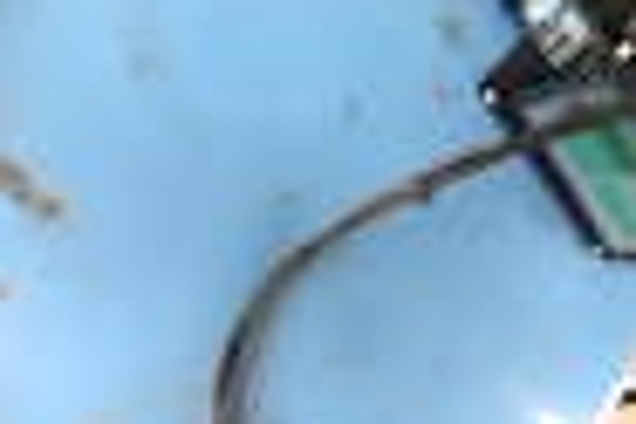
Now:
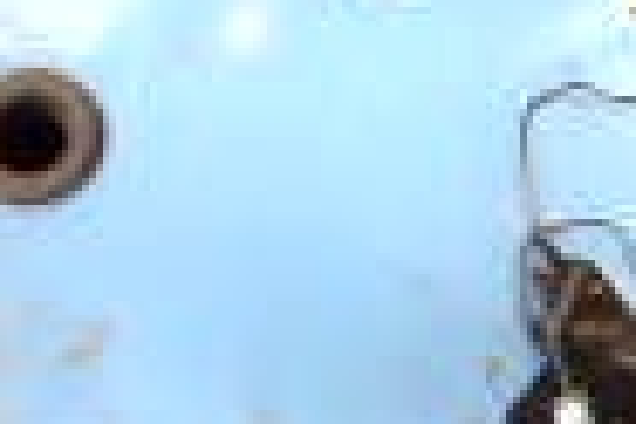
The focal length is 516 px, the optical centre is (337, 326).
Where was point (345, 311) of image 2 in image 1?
out of view
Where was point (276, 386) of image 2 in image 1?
[163, 28]
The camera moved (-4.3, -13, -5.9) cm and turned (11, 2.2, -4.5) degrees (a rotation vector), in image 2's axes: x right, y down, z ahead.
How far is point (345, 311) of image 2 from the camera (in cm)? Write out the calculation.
Same point in image 1: out of view, so can't triangulate
Estimated depth ≈ 29.6 cm
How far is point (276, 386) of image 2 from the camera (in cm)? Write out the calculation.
Same point in image 1: (163, 28)
Lens distortion: too large to triangulate
Estimated depth ≈ 28.0 cm
